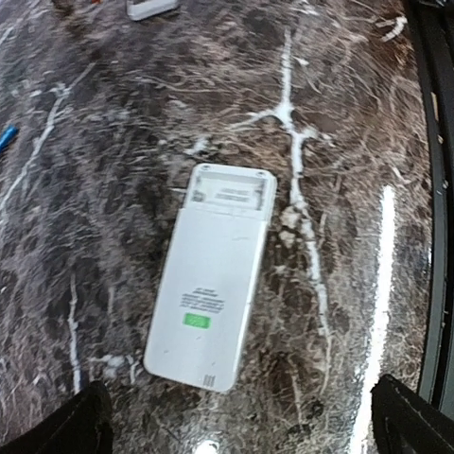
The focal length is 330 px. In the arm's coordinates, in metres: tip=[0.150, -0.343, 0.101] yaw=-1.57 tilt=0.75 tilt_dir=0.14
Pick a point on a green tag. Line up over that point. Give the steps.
Green tag: pixel (193, 321)
Spot straight below the gripper: (261, 368)
Error right in the picture ≈ -0.037 m
Error up in the picture ≈ 0.028 m
Picture right, in the arm's axes = (cos(yaw), sin(yaw)) = (cos(-1.57), sin(-1.57)) = (0.001, -1.000)
Picture up, in the arm's axes = (-sin(yaw), cos(yaw)) = (1.000, 0.001)
Move = error right × picture right + error up × picture up = -0.037 × (0.001, -1.000) + 0.028 × (1.000, 0.001) = (0.028, 0.037) m
Goal = tip + move = (0.150, -0.343) + (0.028, 0.037) = (0.178, -0.306) m
Length of the move = √(0.028² + 0.037²) = 0.046 m
Already lined up (within 0.02 m)? 0.046 ≥ 0.02, so no
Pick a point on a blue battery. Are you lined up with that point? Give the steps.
Blue battery: pixel (10, 132)
Spot straight below the gripper: (261, 368)
Error right in the picture ≈ -0.245 m
Error up in the picture ≈ 0.201 m
Picture right, in the arm's axes = (cos(yaw), sin(yaw)) = (cos(-1.57), sin(-1.57)) = (0.001, -1.000)
Picture up, in the arm's axes = (-sin(yaw), cos(yaw)) = (1.000, 0.001)
Move = error right × picture right + error up × picture up = -0.245 × (0.001, -1.000) + 0.201 × (1.000, 0.001) = (0.201, 0.245) m
Goal = tip + move = (0.150, -0.343) + (0.201, 0.245) = (0.351, -0.098) m
Length of the move = √(0.201² + 0.245²) = 0.317 m
Lined up (within 0.02 m)? 0.317 ≥ 0.02, so no
